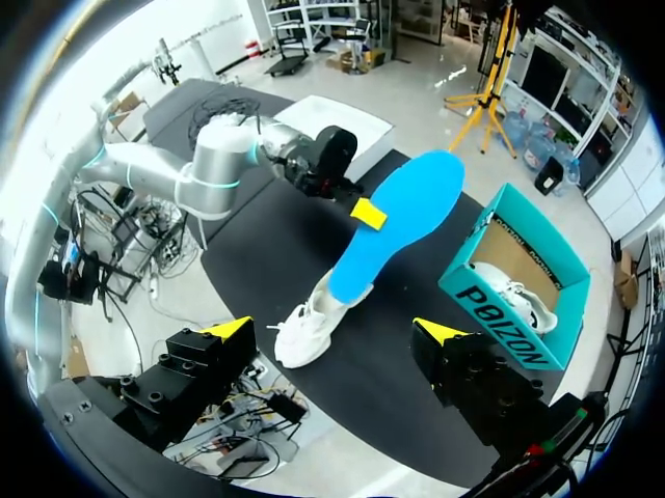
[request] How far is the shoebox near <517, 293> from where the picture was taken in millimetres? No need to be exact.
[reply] I'd say 364 mm.
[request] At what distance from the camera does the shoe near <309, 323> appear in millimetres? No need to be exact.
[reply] About 391 mm.
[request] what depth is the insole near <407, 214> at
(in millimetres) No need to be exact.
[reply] The depth is 252 mm.
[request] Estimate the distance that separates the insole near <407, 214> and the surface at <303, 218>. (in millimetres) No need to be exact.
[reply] 392 mm
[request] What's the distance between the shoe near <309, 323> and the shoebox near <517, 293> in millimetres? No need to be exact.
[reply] It comes to 470 mm.
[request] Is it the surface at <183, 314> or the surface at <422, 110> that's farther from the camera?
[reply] The surface at <422, 110> sits farther back.
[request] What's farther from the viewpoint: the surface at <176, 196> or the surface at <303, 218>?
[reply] The surface at <303, 218> is further away.
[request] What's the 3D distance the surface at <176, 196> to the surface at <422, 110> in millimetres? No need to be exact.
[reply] 2405 mm
